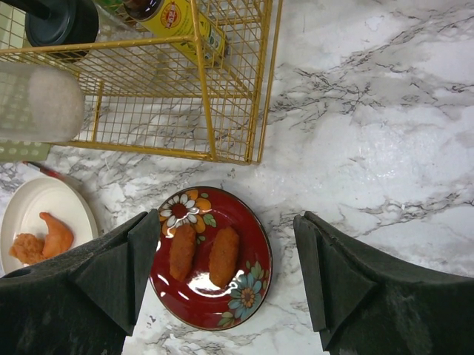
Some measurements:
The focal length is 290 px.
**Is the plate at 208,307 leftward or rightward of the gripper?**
left

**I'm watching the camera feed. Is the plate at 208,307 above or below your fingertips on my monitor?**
below

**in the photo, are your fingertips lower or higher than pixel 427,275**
higher

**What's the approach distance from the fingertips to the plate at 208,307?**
about 20 millimeters

